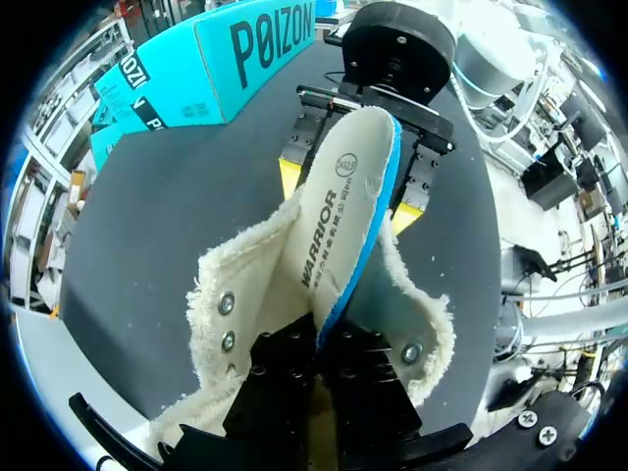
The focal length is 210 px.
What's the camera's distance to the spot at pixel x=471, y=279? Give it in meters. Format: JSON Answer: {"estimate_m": 0.173}
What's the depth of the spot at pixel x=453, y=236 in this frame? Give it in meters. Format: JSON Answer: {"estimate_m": 0.186}
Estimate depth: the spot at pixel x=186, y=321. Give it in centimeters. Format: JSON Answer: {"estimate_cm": 14.5}
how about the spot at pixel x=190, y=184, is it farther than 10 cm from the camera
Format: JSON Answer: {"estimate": true}
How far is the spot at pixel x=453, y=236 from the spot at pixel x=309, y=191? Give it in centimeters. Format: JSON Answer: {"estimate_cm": 16.9}
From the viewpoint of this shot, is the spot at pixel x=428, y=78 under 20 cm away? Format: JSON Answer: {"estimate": true}
